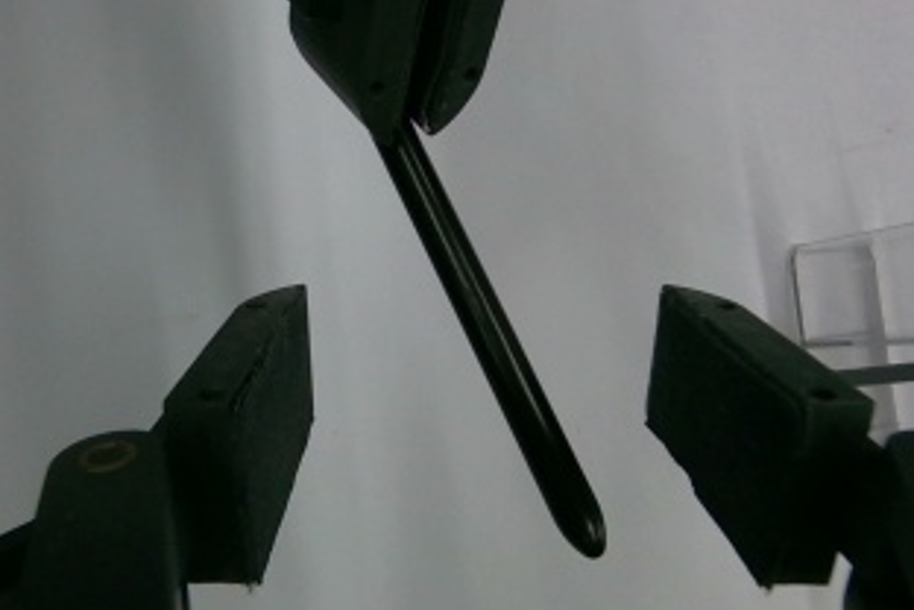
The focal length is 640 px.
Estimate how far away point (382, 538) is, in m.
0.190
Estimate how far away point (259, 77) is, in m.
0.191
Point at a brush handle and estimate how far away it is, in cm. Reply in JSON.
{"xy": [558, 476], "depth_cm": 9.8}
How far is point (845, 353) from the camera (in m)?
0.253
